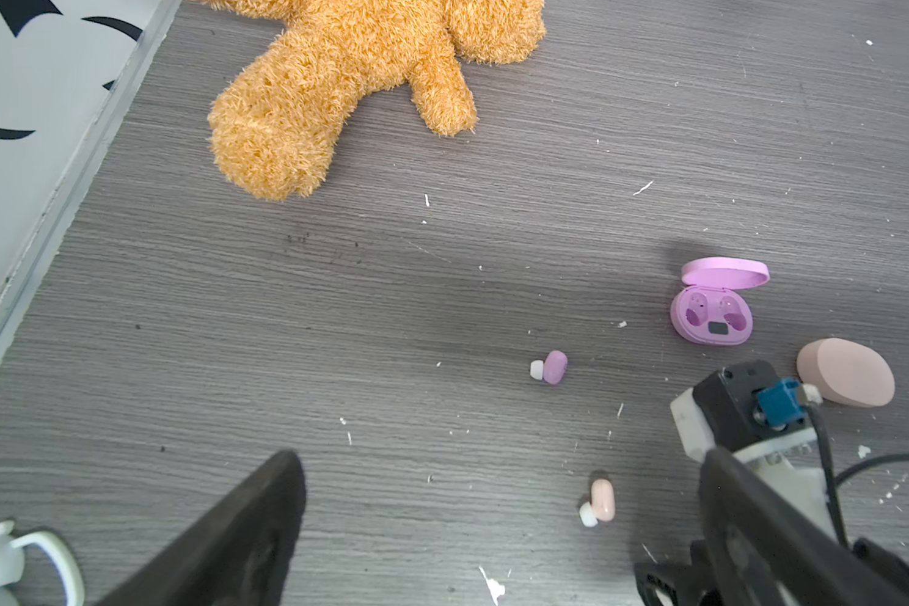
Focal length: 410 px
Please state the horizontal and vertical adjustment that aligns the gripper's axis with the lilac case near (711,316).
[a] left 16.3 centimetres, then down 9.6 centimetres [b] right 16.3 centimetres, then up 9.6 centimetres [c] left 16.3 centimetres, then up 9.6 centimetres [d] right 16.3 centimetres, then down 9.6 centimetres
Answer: d
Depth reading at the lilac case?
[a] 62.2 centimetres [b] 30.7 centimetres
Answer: b
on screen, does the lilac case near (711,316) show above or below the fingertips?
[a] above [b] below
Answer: a
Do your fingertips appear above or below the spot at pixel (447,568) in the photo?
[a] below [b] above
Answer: b
